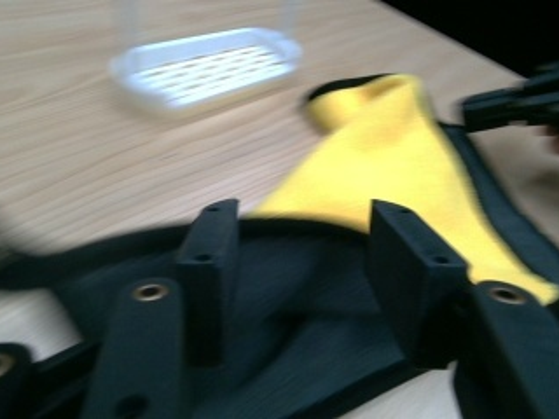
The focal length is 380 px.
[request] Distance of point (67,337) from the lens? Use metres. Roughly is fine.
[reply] 0.17 m
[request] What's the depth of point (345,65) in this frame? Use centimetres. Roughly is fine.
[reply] 41 cm
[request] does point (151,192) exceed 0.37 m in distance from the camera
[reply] No
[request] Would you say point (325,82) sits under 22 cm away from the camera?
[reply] No
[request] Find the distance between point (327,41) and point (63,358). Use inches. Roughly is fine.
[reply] 18 in
